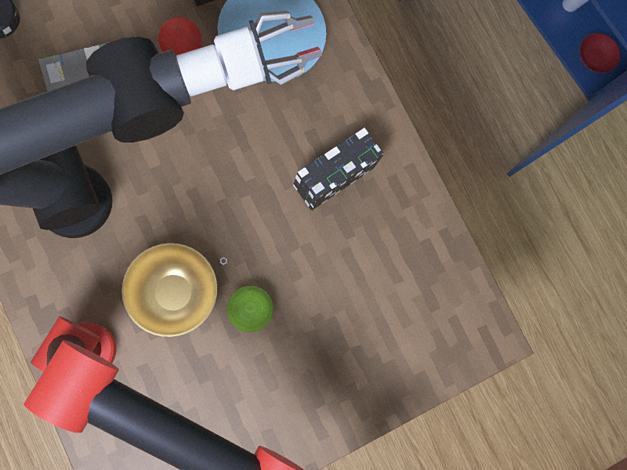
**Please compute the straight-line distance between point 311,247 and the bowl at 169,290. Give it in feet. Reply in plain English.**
Looks like 1 foot.

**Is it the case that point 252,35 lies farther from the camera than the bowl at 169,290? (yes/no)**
No

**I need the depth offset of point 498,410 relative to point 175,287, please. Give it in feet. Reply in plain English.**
It's 3 feet farther away.

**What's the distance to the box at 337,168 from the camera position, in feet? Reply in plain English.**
Somewhere near 4 feet.

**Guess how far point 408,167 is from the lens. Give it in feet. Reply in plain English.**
Around 4 feet.

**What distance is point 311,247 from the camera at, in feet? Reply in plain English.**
I'd estimate 4 feet.

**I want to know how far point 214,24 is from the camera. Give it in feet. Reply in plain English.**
Its depth is about 4 feet.

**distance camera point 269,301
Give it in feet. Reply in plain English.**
Somewhere near 4 feet.

